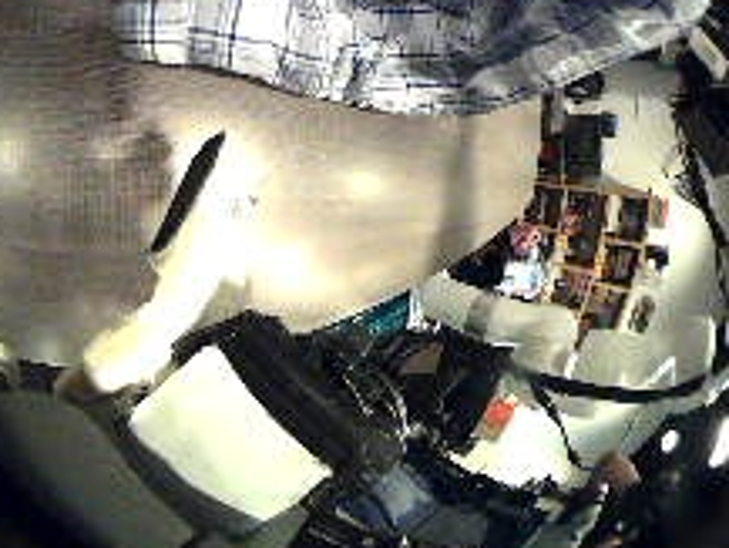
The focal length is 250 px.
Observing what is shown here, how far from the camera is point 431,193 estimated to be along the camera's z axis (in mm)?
330

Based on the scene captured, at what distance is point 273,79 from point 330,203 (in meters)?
0.122

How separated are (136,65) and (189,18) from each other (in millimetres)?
57

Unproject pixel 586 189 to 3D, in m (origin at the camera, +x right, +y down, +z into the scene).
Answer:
(1.824, -0.494, 1.600)

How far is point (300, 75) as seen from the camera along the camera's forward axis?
4.82 inches

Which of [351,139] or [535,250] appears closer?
[351,139]

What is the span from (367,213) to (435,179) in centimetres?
12.9

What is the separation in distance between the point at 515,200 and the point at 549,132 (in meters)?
2.099

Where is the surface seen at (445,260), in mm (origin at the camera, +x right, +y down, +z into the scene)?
(133, -17, 424)

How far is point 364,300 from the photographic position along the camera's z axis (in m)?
0.314

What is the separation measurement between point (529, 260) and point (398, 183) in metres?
1.749

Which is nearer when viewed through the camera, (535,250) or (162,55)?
(162,55)

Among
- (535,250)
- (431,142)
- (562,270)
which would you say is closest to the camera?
(431,142)

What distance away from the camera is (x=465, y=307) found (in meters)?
0.494

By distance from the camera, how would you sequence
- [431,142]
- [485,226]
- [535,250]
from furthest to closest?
[535,250] → [485,226] → [431,142]

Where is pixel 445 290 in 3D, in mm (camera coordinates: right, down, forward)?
(163, 40, 531)

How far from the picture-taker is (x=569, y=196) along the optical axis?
1.862 metres

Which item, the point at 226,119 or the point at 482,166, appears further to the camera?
the point at 482,166

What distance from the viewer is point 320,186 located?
0.693 ft

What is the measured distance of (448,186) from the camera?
1.169 feet

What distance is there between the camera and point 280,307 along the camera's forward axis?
236mm

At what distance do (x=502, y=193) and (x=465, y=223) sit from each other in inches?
7.81

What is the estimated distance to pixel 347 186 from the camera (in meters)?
0.231
